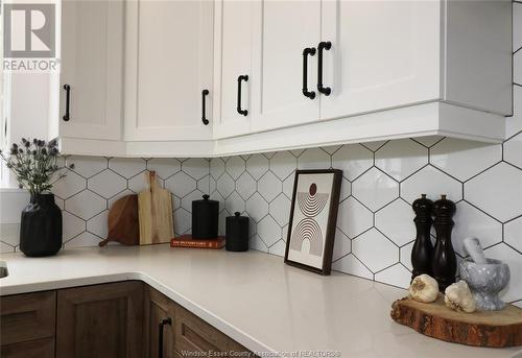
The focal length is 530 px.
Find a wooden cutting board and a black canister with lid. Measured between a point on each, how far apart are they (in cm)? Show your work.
Wooden cutting board: at (155, 213), depth ≈ 208.8 cm
Black canister with lid: at (205, 218), depth ≈ 204.8 cm
Gap across the image ≈ 20.2 cm
Depth gap = 208.8 - 204.8 = 4.0 cm
Straight-line distance = √(gap across the image² + depth gap²) = √(20.2² + 4.0²) = 20.6 cm
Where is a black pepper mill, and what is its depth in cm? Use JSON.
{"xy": [444, 243], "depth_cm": 133.1}
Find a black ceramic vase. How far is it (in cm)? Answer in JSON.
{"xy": [41, 227], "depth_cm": 179.4}
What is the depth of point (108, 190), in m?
2.042
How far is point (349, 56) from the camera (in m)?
1.309
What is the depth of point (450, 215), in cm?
133.6
